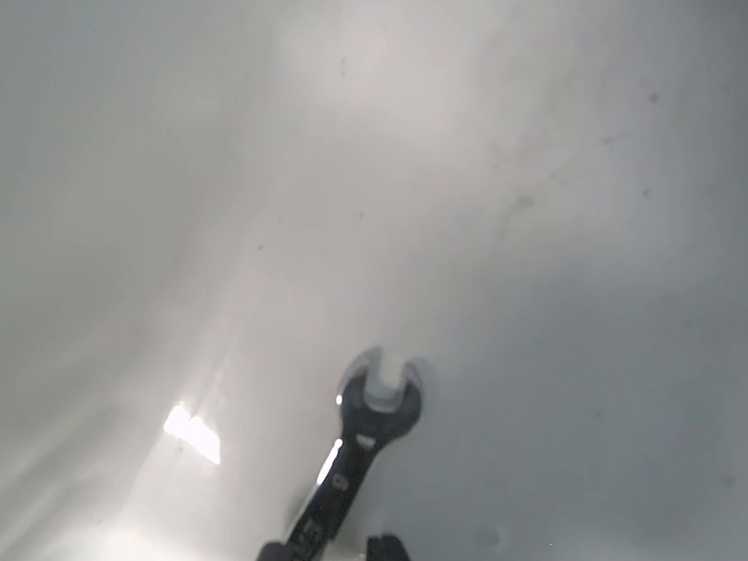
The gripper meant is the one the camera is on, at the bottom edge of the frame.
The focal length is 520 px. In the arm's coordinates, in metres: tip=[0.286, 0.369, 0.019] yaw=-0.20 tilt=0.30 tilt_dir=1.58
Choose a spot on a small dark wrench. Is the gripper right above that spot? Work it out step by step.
Small dark wrench: pixel (370, 427)
Where the gripper would land: (318, 541)
Gap right in the image: about 0.009 m
Gap up in the image: about 0.022 m
Image right, in the arm's axes = (cos(yaw), sin(yaw)) = (cos(-0.20), sin(-0.20)) = (0.980, -0.199)
Image up, in the arm's axes = (-sin(yaw), cos(yaw)) = (0.199, 0.980)
Move = gap right * image right + gap up * image up = 0.009 * (0.980, -0.199) + 0.022 * (0.199, 0.980) = (0.013, 0.020) m
New position = tip + move = (0.286, 0.369) + (0.013, 0.020) = (0.299, 0.389) m
Distance to move = sqrt(0.013^2 + 0.020^2) = 0.024 m
Lined up (within 0.02 m)? 0.024 >= 0.02, so no
